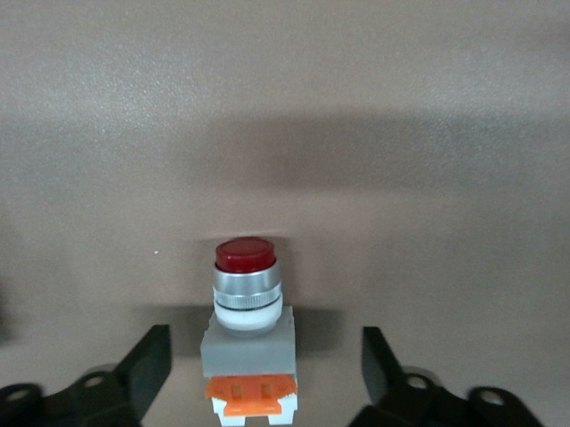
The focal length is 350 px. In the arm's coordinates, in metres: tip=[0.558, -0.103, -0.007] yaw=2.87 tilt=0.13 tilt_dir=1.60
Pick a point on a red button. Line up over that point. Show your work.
Red button: at (246, 330)
Spot straight below the gripper: (266, 347)
Gap right in the picture ~ -0.007 m
Gap up in the picture ~ 0.024 m
Picture right, in the arm's axes = (cos(yaw), sin(yaw)) = (cos(2.87), sin(2.87)) = (-0.963, 0.268)
Picture up, in the arm's axes = (-sin(yaw), cos(yaw)) = (-0.268, -0.963)
Move = gap right * picture right + gap up * picture up = -0.007 * (-0.963, 0.268) + 0.024 * (-0.268, -0.963) = (0.000, -0.025) m
Goal = tip + move = (0.558, -0.103) + (0.000, -0.025) = (0.558, -0.128) m
Length of the move = sqrt(0.000**2 + (-0.025)**2) = 0.025 m
Lined up before moving (within 0.02 m)? 0.025 >= 0.02, so no
